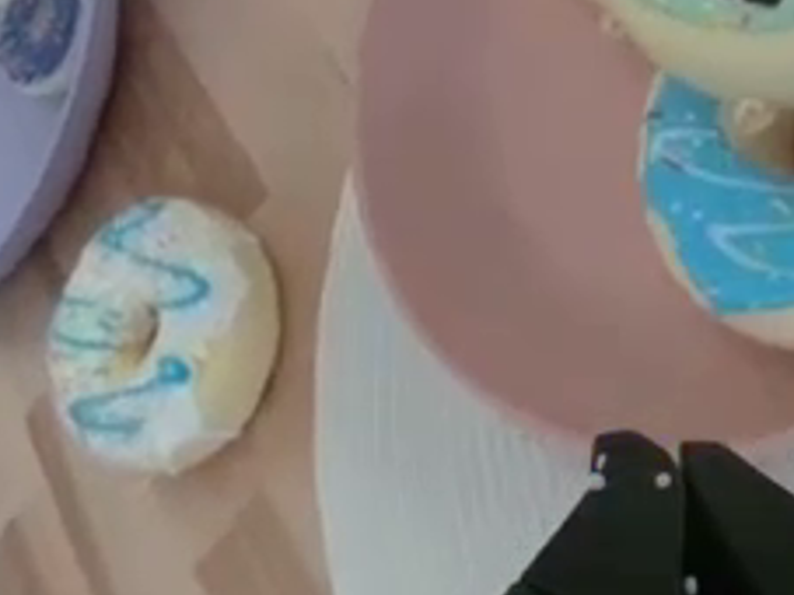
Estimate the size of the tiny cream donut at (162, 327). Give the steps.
Real size ≈ 7.7 cm
Edges: (114, 464), (214, 213)
Size in pixels = sqrt((214 - 114)^2 + (464 - 213)^2) = 270 px
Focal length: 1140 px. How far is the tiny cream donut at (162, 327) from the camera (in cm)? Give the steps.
Distance = focal length * real size / size in pixels = 1140 * 7.7 / 270 = 32.5 cm
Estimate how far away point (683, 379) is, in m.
0.237
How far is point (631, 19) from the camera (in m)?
0.208
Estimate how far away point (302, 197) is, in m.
0.343
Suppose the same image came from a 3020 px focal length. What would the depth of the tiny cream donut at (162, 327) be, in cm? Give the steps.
Distance = focal length * real size / size in pixels = 3020 * 7.7 / 270 = 86.1 cm
